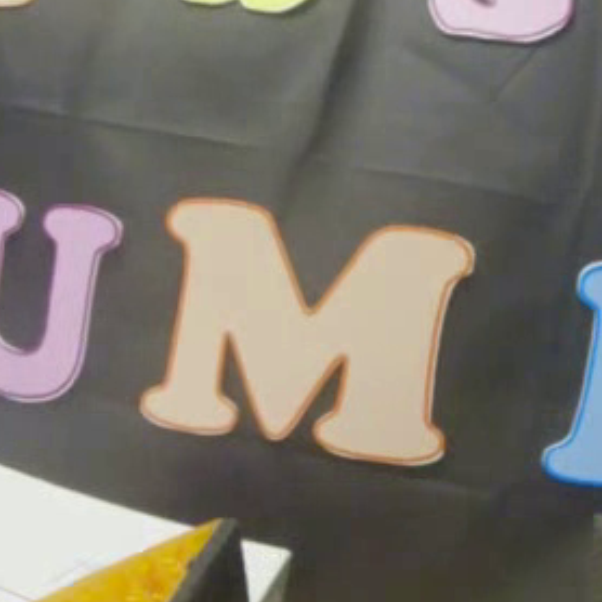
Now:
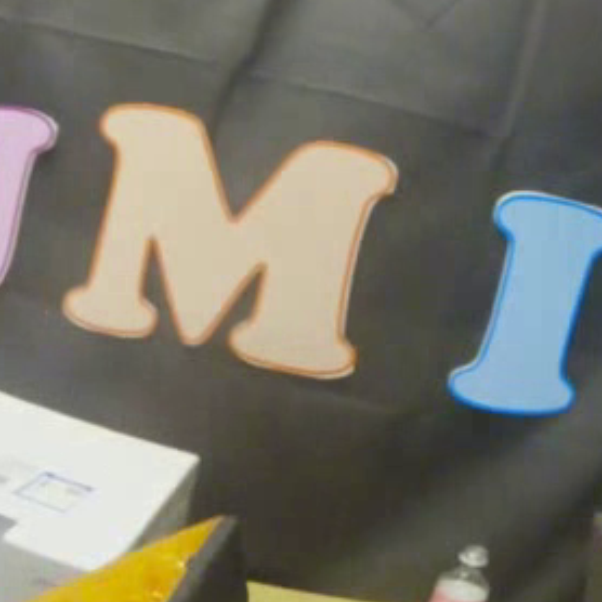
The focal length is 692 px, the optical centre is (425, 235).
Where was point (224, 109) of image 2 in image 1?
[290, 198]
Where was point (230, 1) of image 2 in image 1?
[287, 84]
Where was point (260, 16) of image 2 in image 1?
[319, 98]
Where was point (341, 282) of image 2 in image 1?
[425, 367]
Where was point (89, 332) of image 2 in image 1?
[170, 431]
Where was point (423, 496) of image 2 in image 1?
[523, 575]
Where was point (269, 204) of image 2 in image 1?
[345, 293]
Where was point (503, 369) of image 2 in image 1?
[597, 441]
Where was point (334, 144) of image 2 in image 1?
[407, 227]
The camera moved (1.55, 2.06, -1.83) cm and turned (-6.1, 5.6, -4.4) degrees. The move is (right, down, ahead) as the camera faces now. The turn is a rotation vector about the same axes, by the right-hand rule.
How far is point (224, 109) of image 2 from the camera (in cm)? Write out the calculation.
Same point in image 1: (290, 198)
Lens distortion: too large to triangulate
Depth ≈ 83.1 cm
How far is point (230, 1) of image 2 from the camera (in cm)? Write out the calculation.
Same point in image 1: (287, 84)
Lens distortion: too large to triangulate
Depth ≈ 83.3 cm
